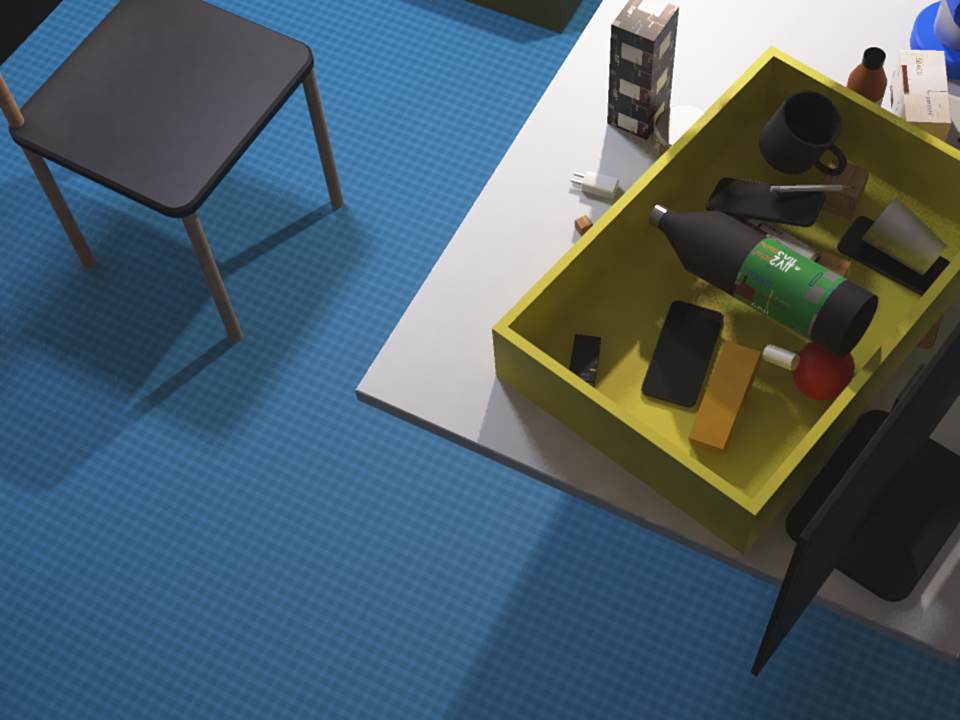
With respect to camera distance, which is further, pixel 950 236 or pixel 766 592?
pixel 766 592

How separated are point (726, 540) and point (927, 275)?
48.2 cm

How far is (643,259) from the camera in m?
1.96

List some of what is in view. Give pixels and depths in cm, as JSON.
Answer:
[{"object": "phone", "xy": [765, 202], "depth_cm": 191.1}, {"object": "monitor", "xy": [899, 518], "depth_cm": 173.5}]

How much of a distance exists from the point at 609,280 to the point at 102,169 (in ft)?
3.47

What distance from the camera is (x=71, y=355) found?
9.436ft

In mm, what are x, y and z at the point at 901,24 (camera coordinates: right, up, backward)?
(640, 509, -2150)

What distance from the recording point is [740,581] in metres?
2.56

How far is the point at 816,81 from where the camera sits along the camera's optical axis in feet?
6.40

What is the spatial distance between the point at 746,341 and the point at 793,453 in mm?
254

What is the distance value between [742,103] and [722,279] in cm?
32.5

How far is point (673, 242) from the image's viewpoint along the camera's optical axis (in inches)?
72.59

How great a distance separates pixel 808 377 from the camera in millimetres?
1779

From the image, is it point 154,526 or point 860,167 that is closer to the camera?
point 860,167

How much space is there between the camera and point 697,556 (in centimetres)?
258.6

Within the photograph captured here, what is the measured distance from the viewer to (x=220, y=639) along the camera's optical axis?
255.4 cm

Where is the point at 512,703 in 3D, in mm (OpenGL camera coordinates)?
(57, -598, -2467)
